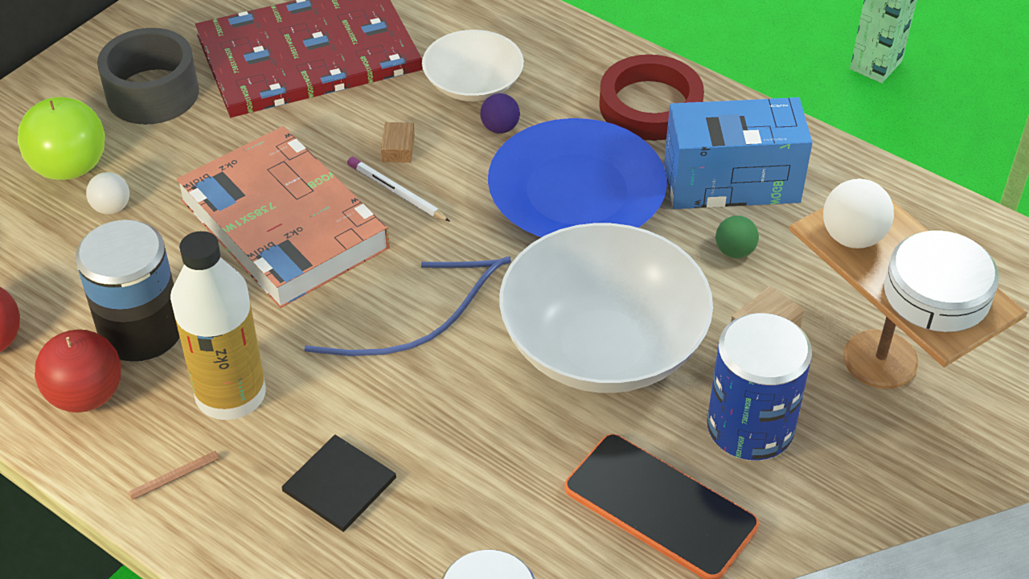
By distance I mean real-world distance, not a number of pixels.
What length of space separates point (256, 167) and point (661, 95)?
0.422m

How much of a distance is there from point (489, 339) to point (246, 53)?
455 millimetres

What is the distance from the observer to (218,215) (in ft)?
4.792

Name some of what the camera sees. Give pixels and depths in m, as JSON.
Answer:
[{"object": "can", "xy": [940, 281], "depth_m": 1.233}, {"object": "bowl", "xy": [473, 64], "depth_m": 1.644}]

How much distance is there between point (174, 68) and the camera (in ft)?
5.370

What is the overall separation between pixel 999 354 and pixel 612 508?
0.388m

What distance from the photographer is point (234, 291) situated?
1248 mm

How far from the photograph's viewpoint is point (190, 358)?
1.289m

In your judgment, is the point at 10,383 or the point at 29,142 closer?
the point at 10,383

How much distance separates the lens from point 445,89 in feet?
5.178

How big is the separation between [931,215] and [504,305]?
443 millimetres

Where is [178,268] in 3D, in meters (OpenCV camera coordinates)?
(-0.311, -0.019, 1.455)

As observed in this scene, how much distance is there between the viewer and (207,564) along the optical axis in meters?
1.243

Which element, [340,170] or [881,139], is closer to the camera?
[340,170]

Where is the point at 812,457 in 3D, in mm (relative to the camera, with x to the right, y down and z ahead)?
(249, 141, 1313)

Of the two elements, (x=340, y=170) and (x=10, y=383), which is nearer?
(x=10, y=383)

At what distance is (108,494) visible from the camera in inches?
50.66

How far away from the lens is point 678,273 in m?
1.396
